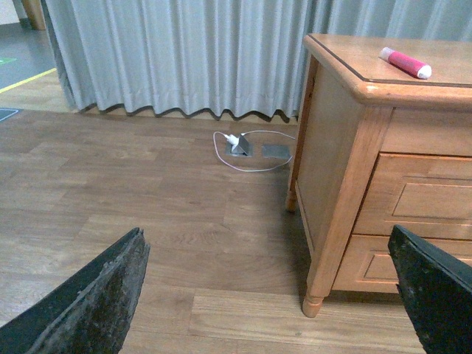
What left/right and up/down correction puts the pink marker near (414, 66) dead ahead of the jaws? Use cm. 21.4 right and 1.1 up
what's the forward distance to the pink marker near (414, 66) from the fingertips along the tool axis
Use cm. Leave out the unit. 30.9
